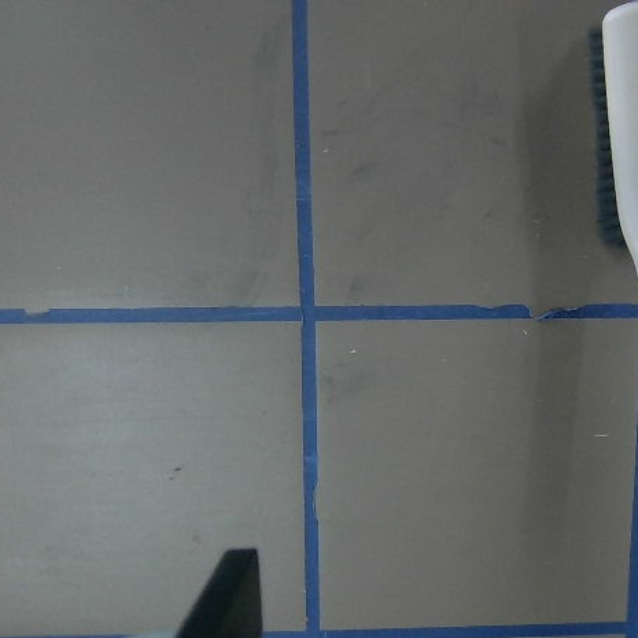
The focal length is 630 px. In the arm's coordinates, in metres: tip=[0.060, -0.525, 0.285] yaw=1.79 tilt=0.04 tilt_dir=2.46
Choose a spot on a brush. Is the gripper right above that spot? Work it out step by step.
Brush: at (637, 143)
Where the gripper would land: (409, 385)
Error right in the picture ≈ 0.134 m
Error up in the picture ≈ 0.151 m
Picture right, in the arm's axes = (cos(yaw), sin(yaw)) = (cos(1.79), sin(1.79)) = (-0.217, 0.976)
Picture up, in the arm's axes = (-sin(yaw), cos(yaw)) = (-0.976, -0.217)
Move = error right × picture right + error up × picture up = 0.134 × (-0.217, 0.976) + 0.151 × (-0.976, -0.217) = (-0.176, 0.098) m
Target = tip + move = (0.060, -0.525) + (-0.176, 0.098) = (-0.116, -0.427) m
Distance to move = √((-0.176)² + 0.098²) = 0.201 m
Lined up (within 0.02 m)? 0.201 ≥ 0.02, so no
